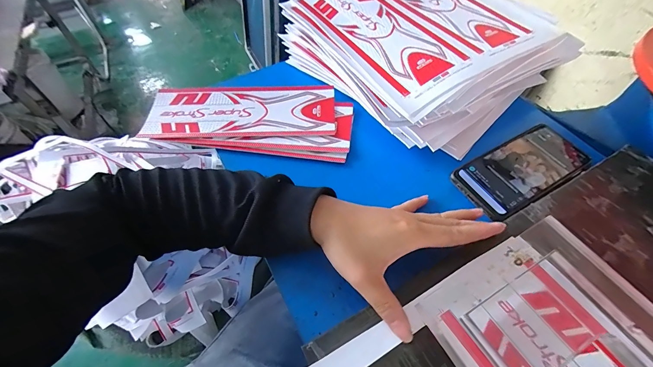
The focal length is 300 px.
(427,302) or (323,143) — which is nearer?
(427,302)

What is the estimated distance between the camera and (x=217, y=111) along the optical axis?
435 mm

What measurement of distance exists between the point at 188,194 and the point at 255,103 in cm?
19.6

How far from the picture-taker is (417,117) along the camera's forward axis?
0.34 m

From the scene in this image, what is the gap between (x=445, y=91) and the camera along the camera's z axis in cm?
34.9

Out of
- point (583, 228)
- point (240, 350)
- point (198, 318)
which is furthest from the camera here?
point (198, 318)

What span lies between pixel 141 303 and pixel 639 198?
2.166ft

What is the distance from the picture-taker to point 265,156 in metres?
0.39

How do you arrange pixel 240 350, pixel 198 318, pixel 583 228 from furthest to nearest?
pixel 198 318 > pixel 240 350 > pixel 583 228

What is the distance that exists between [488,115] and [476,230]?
0.714ft

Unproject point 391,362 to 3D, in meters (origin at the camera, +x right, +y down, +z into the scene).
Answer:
(0.052, 0.144, 0.241)

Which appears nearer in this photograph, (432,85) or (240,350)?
(432,85)

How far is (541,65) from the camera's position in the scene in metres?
0.40

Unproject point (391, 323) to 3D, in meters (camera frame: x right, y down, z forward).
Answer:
(0.051, 0.111, 0.239)

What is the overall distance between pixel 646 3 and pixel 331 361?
0.99 meters

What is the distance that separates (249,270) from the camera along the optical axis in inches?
25.47

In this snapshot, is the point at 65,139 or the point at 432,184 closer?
the point at 432,184

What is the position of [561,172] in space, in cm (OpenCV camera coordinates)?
(27.8, -1.3, 35.6)

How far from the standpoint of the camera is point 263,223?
0.28 metres

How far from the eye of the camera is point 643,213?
31.2 centimetres

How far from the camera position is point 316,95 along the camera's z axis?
17.53 inches

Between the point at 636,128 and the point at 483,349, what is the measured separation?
0.43m

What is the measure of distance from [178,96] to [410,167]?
35.9 centimetres
